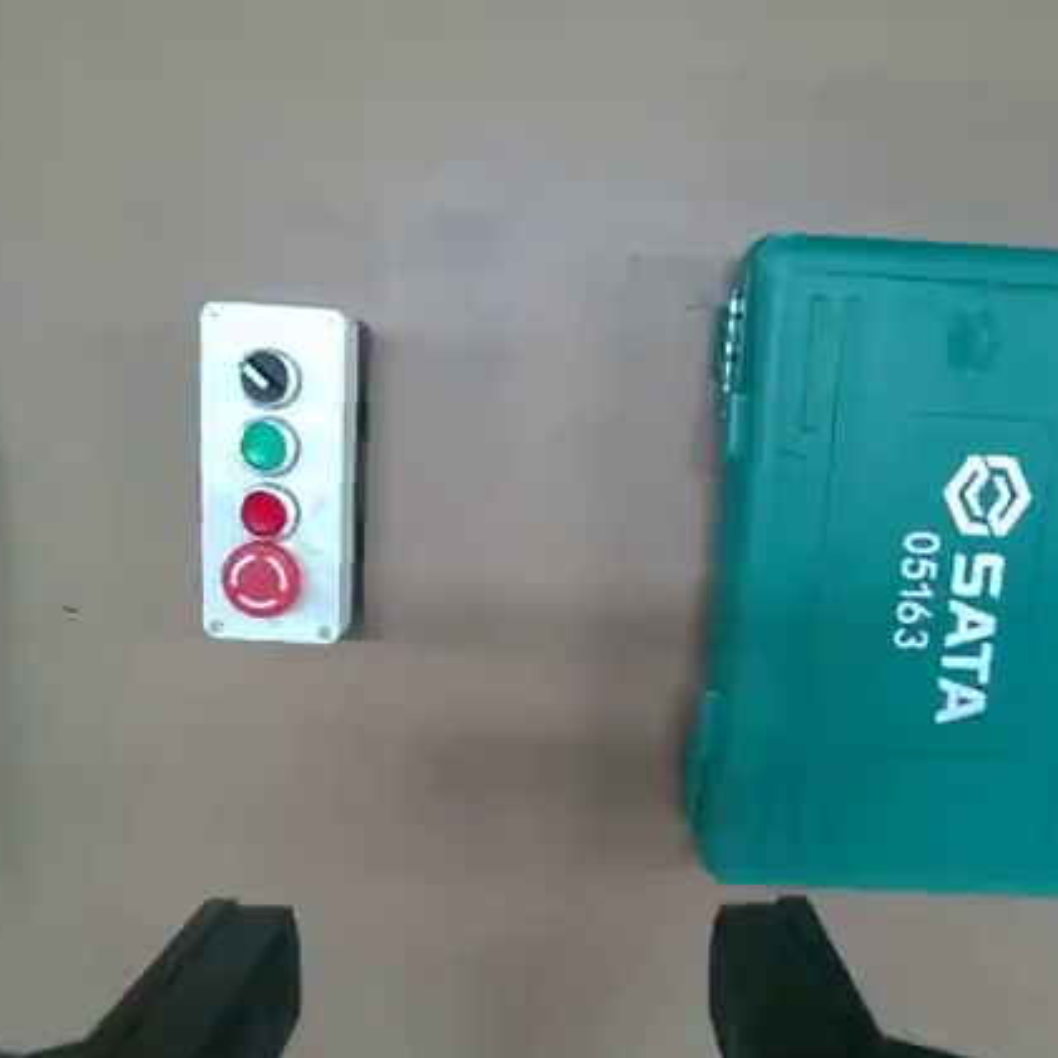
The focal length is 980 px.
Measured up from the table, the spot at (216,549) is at 6.9 cm.
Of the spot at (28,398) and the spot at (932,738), the spot at (932,738) is higher.
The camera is 56.2 cm above the table.
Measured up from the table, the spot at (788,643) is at 7.1 cm.
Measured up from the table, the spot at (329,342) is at 6.6 cm.
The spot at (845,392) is 7.1 cm above the table.
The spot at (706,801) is 5.8 cm above the table.
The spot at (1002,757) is 7.2 cm above the table.
